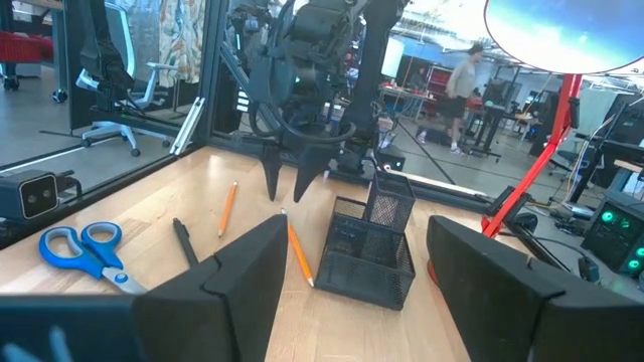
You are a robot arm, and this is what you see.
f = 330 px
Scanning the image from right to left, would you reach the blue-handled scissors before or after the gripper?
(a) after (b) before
(a)
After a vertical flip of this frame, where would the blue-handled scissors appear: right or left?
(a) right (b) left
(b)
